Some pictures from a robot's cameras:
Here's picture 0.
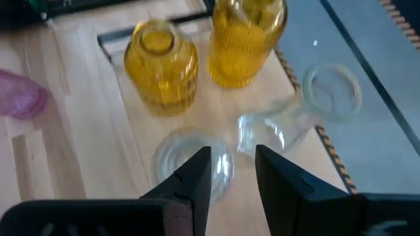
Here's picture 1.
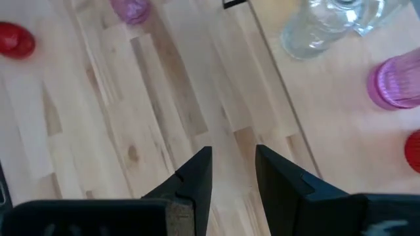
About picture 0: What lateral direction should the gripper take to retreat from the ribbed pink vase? Right.
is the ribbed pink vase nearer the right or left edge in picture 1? Right.
